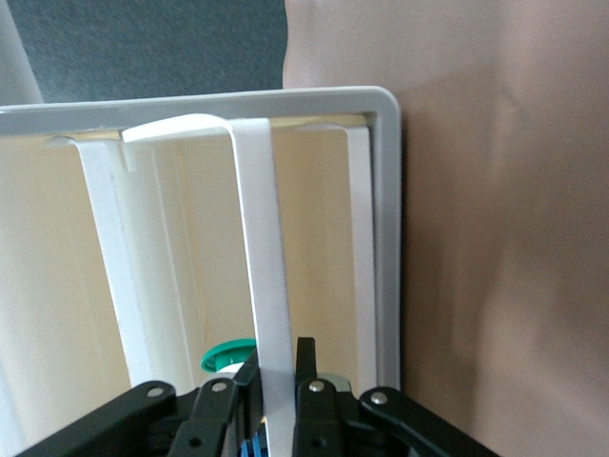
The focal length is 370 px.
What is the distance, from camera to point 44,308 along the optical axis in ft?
0.64

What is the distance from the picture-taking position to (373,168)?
20.7 centimetres

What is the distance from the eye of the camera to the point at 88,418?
0.326ft

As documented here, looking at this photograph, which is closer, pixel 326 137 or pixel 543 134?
pixel 543 134

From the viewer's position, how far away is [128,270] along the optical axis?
0.607 ft

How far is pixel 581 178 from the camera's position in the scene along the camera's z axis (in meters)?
0.10

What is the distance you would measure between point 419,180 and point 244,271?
0.10m

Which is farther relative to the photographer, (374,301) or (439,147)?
(374,301)

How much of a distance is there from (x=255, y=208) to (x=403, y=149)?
119 mm

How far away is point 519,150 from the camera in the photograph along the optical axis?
4.89 inches

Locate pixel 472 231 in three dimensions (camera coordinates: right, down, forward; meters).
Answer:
(0.069, 0.000, 0.154)

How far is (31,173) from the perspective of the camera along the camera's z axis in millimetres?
179

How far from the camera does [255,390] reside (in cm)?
12.4

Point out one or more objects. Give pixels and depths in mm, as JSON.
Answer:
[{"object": "thin white strip", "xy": [262, 286], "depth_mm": 125}]

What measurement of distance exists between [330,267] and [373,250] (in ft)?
0.09

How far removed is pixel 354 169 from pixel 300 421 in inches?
5.62

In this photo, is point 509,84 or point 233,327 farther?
point 233,327

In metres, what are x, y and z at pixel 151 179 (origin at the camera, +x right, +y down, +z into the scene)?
(-0.078, -0.027, 0.185)
